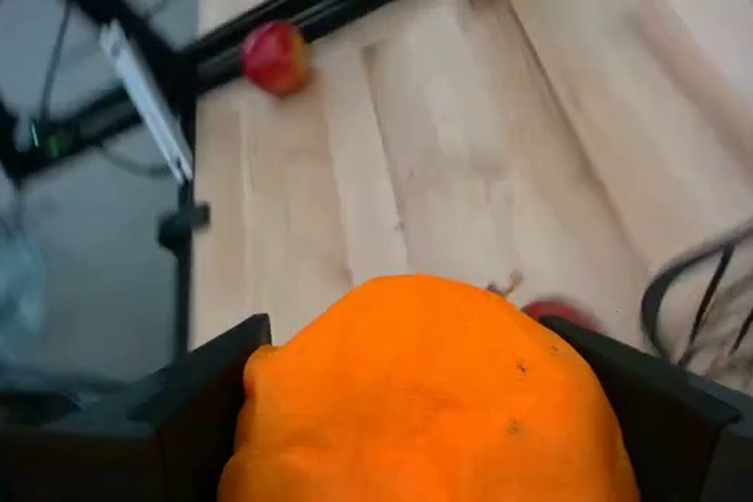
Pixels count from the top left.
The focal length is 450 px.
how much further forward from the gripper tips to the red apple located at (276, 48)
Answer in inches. 13.7 inches.
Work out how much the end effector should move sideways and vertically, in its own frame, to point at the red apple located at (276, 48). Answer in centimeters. Left 9.3 centimeters, up 8.8 centimeters.
